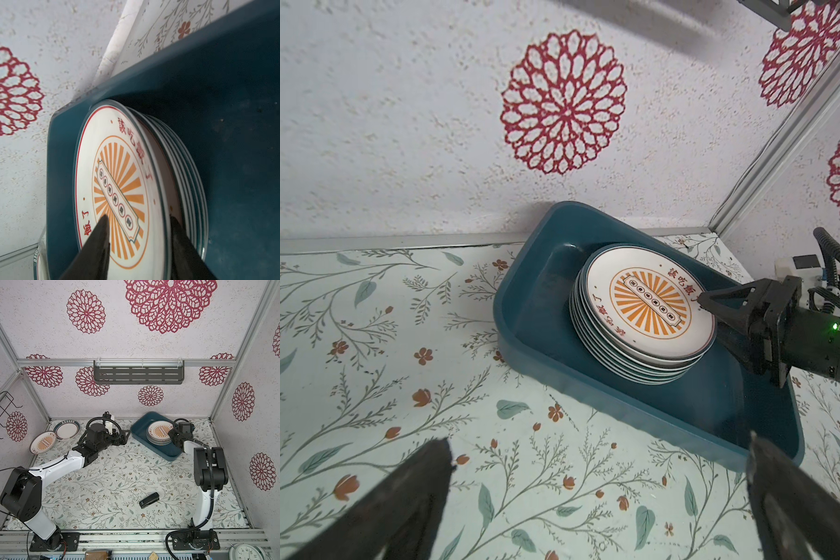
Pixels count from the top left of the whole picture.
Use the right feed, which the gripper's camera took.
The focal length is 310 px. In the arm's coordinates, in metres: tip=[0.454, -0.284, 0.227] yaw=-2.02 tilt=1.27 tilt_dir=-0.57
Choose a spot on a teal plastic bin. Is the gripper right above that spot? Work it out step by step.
Teal plastic bin: at (534, 311)
Going straight down, the gripper lands at: (492, 551)
Offset right in the image ≈ 0.001 m
Offset up in the image ≈ 0.214 m
Image right, in the arm's axes = (cos(yaw), sin(yaw)) = (cos(-2.02), sin(-2.02)) = (-0.434, -0.901)
Image up, in the arm's axes = (-sin(yaw), cos(yaw)) = (0.901, -0.434)
Move = offset right × image right + offset up × image up = 0.001 × (-0.434, -0.901) + 0.214 × (0.901, -0.434) = (0.192, -0.094) m
New position = tip + move = (0.454, -0.284) + (0.192, -0.094) = (0.646, -0.378) m
Length of the move = √(0.192² + (-0.094)²) = 0.214 m
Lined up (within 0.02 m)? 0.214 ≥ 0.02, so no
